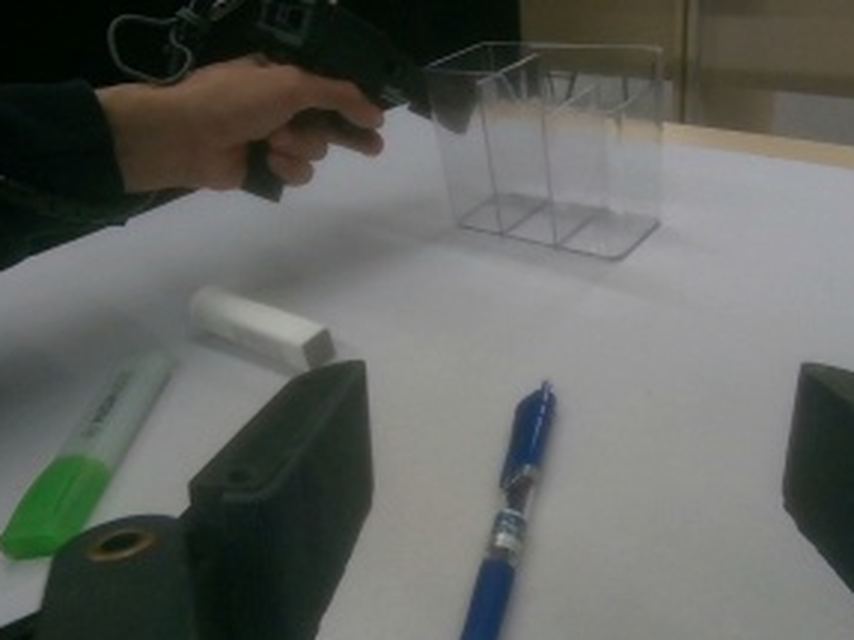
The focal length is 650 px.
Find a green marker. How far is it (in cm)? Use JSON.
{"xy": [58, 501], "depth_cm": 25.2}
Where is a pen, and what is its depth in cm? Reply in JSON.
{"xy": [537, 409], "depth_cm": 26.4}
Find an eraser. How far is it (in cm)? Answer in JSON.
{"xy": [254, 325], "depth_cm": 32.4}
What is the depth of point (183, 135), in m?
0.332
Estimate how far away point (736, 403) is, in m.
0.268
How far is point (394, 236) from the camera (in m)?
0.431
